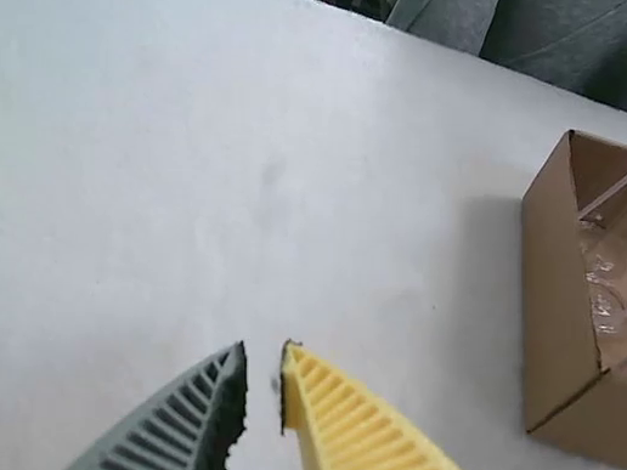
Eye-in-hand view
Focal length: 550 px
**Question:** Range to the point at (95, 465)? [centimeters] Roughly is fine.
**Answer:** 8 cm

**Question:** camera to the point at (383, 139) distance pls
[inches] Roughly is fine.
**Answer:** 12 in

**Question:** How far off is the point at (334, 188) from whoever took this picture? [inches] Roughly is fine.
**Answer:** 10 in

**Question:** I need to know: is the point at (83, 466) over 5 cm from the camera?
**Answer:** Yep

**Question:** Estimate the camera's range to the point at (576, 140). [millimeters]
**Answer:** 265 mm

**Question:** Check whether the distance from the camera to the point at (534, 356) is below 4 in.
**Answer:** Nope

